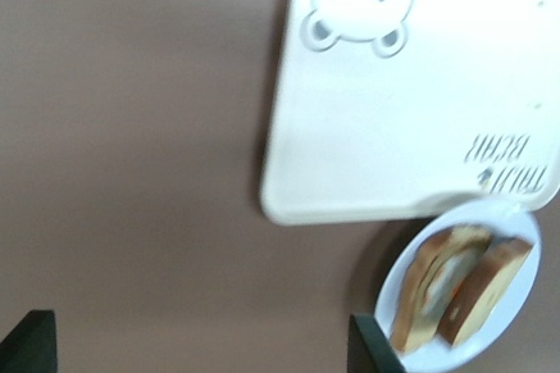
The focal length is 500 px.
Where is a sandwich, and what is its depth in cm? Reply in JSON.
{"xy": [461, 290], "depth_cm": 50.6}
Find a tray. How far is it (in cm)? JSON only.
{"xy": [436, 72], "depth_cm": 46.6}
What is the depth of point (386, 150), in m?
0.477
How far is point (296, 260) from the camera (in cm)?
48.7
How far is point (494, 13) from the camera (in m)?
0.466
